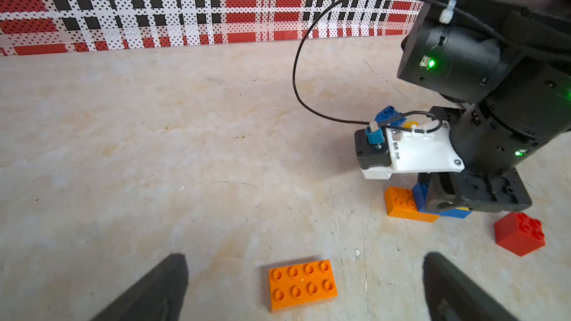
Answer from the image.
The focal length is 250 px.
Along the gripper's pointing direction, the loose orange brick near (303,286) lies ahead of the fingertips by 0.082 meters.
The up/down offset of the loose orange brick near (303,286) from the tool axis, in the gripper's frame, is 0.144 meters down.
